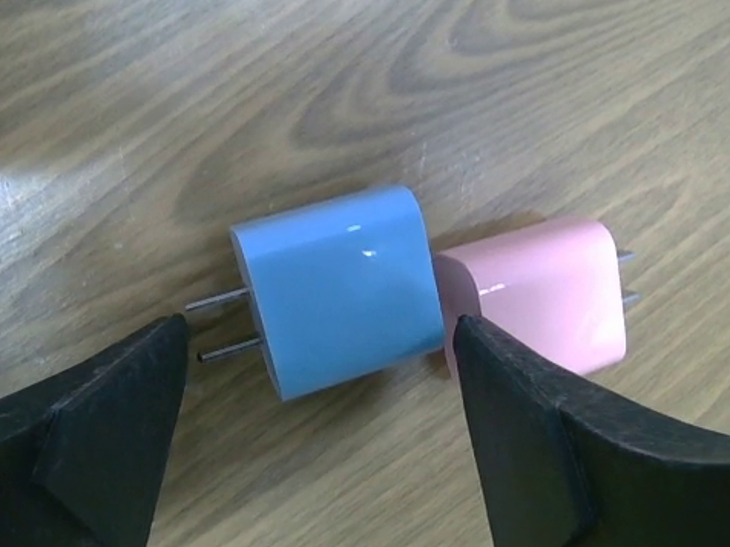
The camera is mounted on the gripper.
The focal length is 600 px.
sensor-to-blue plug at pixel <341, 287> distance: 13.3 centimetres
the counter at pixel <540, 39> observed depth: 16.8 centimetres
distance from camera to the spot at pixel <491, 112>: 16.7 centimetres
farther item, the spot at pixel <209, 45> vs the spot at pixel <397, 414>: the spot at pixel <397, 414>
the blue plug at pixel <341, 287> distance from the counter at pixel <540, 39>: 9.5 centimetres
